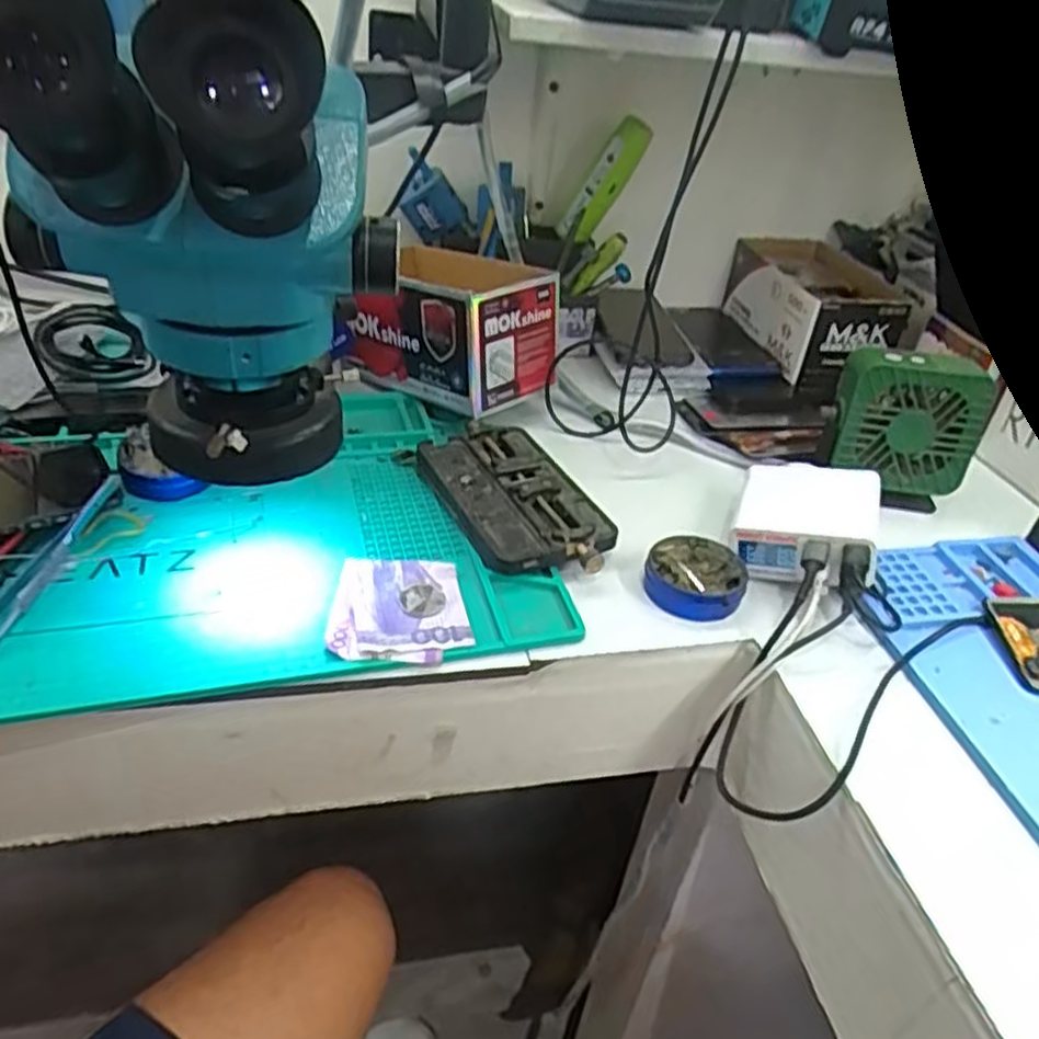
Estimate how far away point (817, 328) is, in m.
0.782
